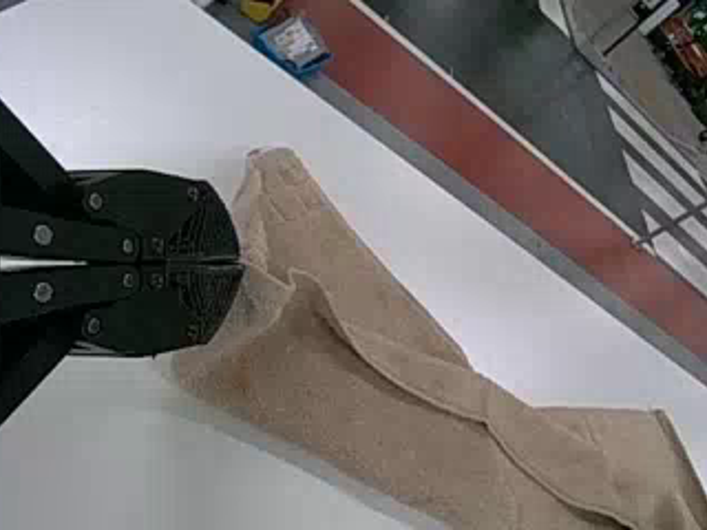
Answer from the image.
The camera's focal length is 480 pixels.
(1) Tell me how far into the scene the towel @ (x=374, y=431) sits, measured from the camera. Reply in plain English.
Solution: 0.38 meters from the camera.
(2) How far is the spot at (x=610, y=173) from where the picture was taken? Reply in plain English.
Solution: Somewhere near 3.80 meters.
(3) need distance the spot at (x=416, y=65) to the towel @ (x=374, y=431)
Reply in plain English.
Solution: Approximately 2.72 meters.
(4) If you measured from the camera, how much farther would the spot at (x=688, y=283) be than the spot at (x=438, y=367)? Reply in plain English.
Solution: That's about 3.07 meters.
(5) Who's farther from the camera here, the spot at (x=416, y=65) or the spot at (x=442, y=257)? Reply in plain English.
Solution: The spot at (x=416, y=65), I'd say.
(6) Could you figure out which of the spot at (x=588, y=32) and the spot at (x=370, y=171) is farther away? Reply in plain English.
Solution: The spot at (x=588, y=32).
